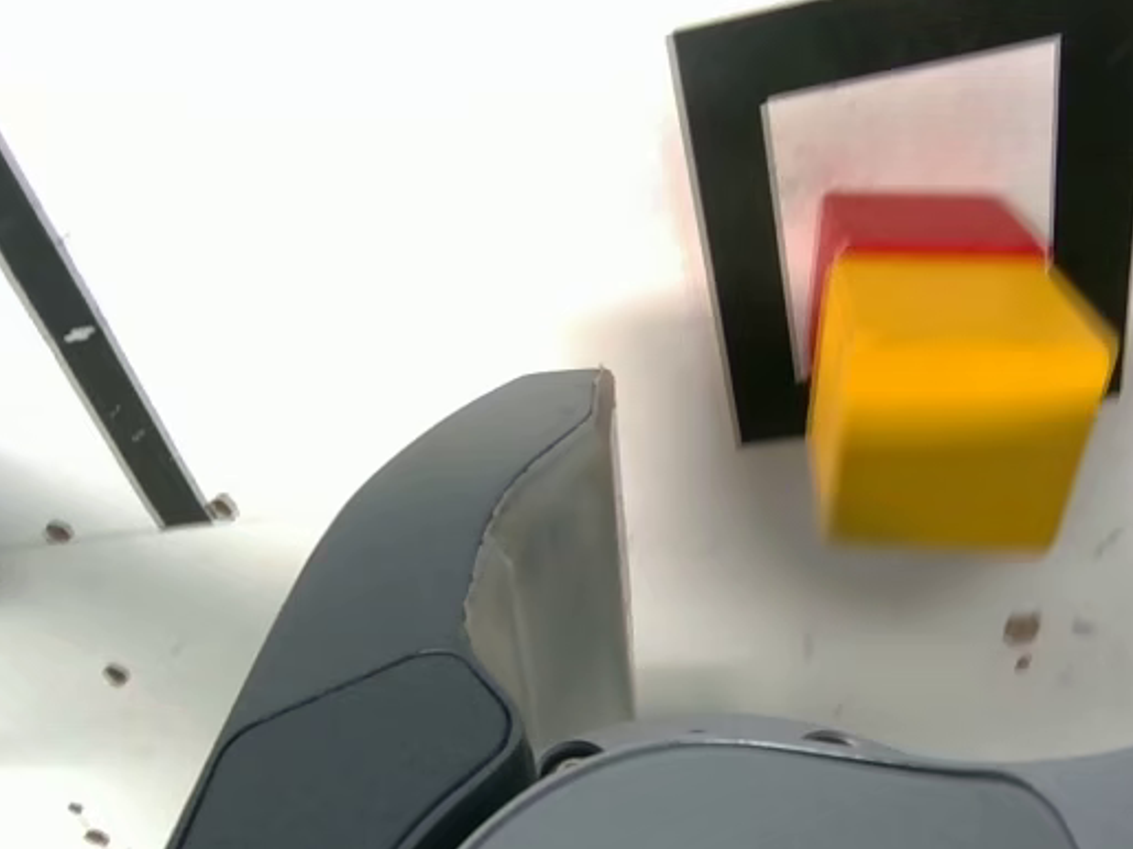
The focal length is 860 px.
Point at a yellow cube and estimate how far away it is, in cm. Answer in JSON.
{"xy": [964, 368], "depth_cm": 13.4}
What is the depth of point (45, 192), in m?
0.22
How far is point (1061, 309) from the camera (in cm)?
14.3
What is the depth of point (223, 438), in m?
0.26
